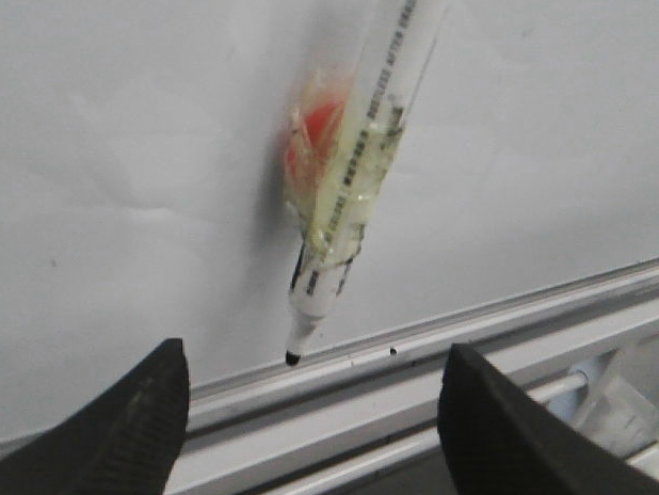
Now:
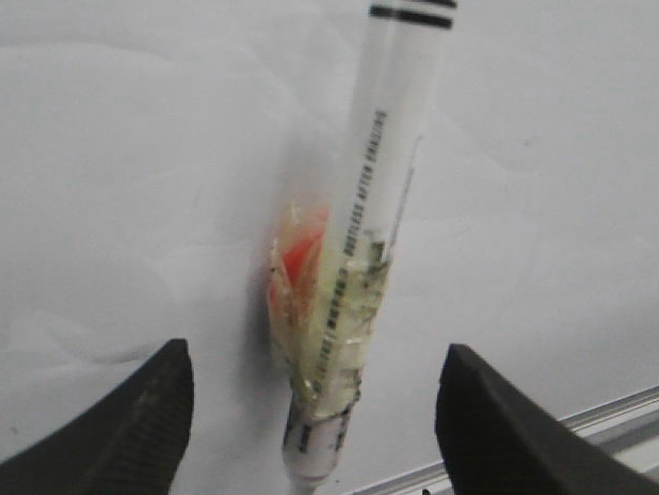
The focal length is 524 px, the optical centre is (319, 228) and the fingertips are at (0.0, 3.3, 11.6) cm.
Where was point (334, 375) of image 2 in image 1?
[345, 227]
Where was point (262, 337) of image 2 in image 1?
[275, 198]
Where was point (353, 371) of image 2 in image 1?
[360, 226]
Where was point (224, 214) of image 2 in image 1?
[254, 75]
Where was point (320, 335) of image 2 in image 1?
[336, 191]
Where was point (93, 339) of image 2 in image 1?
[129, 184]
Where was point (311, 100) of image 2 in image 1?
out of view
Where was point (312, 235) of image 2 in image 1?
[336, 99]
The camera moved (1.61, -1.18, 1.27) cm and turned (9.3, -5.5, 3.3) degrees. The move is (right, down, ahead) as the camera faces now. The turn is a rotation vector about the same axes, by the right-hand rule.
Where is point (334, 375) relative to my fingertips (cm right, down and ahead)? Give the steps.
Match in image 1: (345, 227)
Lens distortion: small
Without the rotation = (345, 227) rotated by (-9.3, 5.5, -3.3) degrees = (399, 310)
Parallax in x = 399 − 334 = 65 px
Pixels from centre = 399 − 319 = 80 px
Depth = (focal length × move right − pixels from centre × move ahead) ÷ parallax = (524 × 1.61 − 80 × 1.27) ÷ 65 = (843.64 − 101.6) ÷ 65 = 742.04 ÷ 65 = 11.4 cm
Right of the camera = (x − centre x) × depth ÷ focal length = (334 − 319) × 11.4 ÷ 524 = 0.3 cm
Down from the camera = (y − centre y) × depth ÷ focal length = (375 − 228) × 11.4 ÷ 524 = 3.2 cm
Offset = (right, down, depth) − fingertips = (0.3, 3.2, 11.4) − (0.0, 3.3, 11.6) = (0.3, -0.1, -0.2) cm
Between the fingers? yes
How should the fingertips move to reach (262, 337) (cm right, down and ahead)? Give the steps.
Match in image 1: (275, 198)
Lens distortion: small
Without the rotation = (275, 198) rotated by (-9.3, 5.5, -3.3) degrees = (326, 284)
Parallax in x = 326 − 262 = 64 px
Pixels from centre = 326 − 319 = 7 px
Depth = (focal length × move right − pixels from centre × move ahead) ÷ parallax = (524 × 1.61 − 7 × 1.27) ÷ 64 = (843.64 − 8.89) ÷ 64 = 834.75 ÷ 64 = 13.0 cm
Right of the camera = (x − centre x) × depth ÷ focal length = (262 − 319) × 13.0 ÷ 524 = -1.4 cm
Down from the camera = (y − centre y) × depth ÷ focal length = (337 − 228) × 13.0 ÷ 524 = 2.7 cm
Offset = (right, down, depth) − fingertips = (-1.4, 2.7, 13.0) − (0.0, 3.3, 11.6) = (-1.4, -0.6, 1.4) cm
Between the fingers? no
